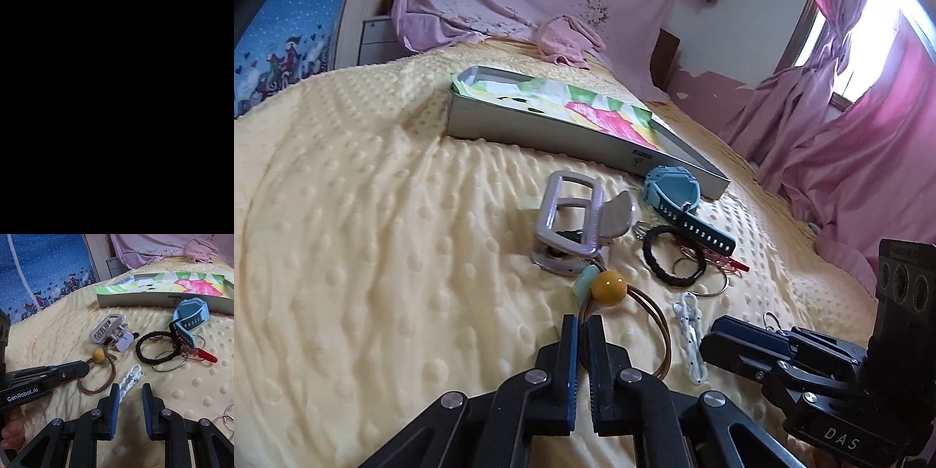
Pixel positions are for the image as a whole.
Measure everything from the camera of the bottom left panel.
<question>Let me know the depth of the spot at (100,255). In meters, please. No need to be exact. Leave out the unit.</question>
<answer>1.23</answer>
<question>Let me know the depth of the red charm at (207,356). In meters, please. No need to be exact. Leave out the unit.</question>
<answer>0.11</answer>
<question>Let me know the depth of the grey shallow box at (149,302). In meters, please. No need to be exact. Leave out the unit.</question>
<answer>0.23</answer>
